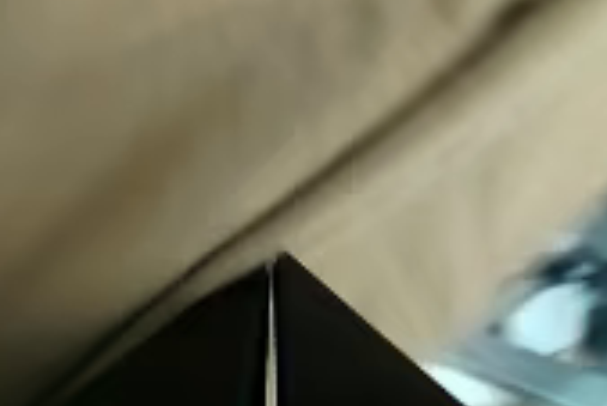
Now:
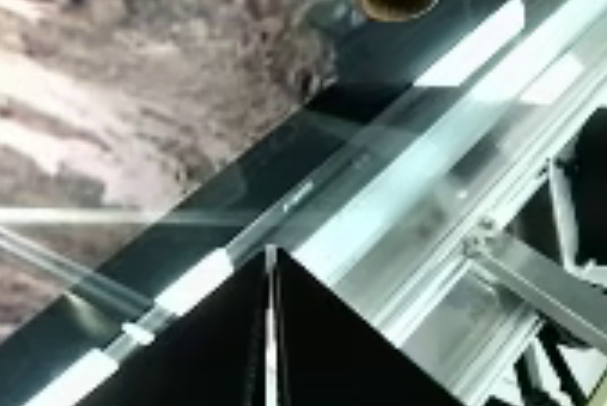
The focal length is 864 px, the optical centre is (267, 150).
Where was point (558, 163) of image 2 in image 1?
out of view
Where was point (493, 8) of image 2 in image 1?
out of view
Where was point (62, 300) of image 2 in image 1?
out of view
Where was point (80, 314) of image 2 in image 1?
out of view
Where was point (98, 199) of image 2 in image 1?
out of view
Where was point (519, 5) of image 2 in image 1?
out of view
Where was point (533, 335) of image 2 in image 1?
out of view
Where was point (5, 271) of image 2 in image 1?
out of view
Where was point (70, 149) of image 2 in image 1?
out of view
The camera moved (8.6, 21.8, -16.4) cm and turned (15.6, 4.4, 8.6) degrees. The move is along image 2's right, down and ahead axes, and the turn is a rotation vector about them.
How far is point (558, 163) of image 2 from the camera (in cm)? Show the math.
Same point in image 1: out of view, so can't triangulate
Depth by eye: about 71.2 cm
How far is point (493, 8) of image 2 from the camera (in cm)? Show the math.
Same point in image 1: out of view, so can't triangulate
Depth by eye: about 65.5 cm
